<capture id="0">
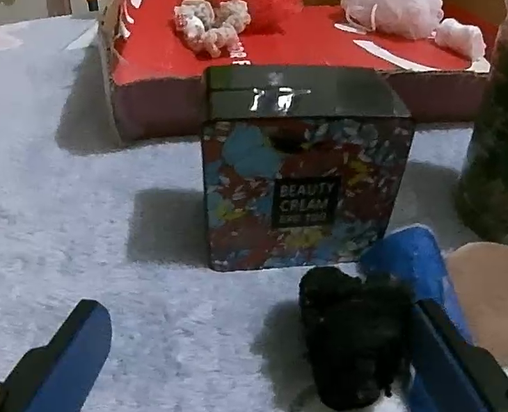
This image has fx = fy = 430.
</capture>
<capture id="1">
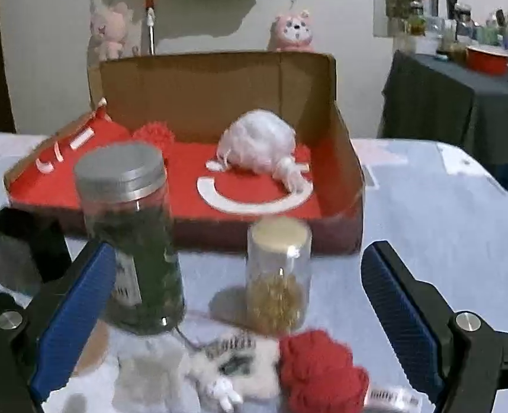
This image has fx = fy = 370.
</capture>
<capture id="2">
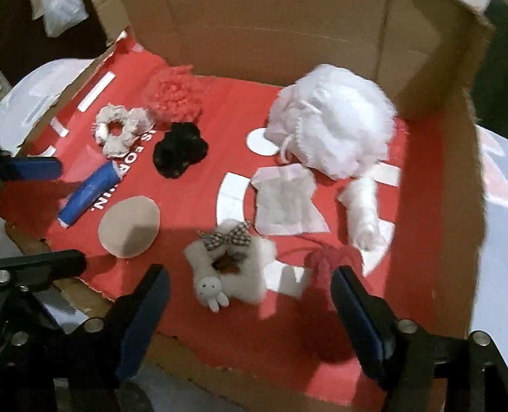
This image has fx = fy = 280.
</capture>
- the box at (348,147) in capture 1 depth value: 35.2 centimetres
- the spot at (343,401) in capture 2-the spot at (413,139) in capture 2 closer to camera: the spot at (343,401) in capture 2
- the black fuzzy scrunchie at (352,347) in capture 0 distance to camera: 10.5 centimetres
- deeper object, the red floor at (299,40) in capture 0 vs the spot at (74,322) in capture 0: the red floor at (299,40) in capture 0
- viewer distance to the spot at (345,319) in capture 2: 9.6 centimetres
